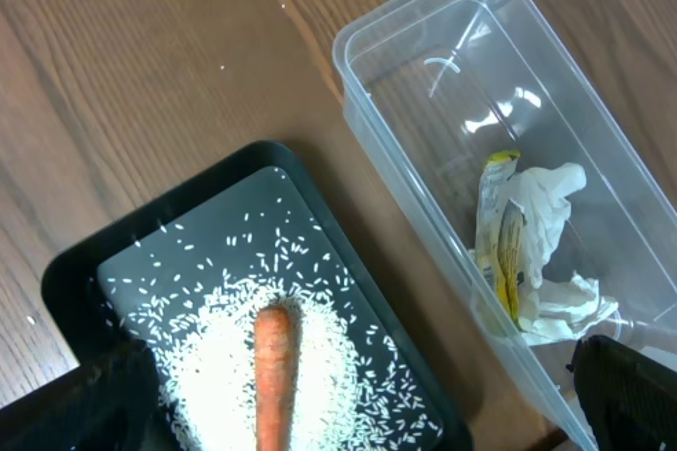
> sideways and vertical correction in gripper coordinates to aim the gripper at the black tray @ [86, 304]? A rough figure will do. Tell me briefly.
Go 198 mm left and 133 mm down.
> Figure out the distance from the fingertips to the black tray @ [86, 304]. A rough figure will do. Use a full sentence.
The distance from the fingertips to the black tray is 300 mm.
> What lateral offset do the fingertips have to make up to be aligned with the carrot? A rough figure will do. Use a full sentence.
The off-center distance of the carrot from the gripper centerline is 60 mm left.
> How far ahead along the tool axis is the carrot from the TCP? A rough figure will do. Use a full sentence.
The fingertips would come level with the carrot after a forward move of 164 mm.
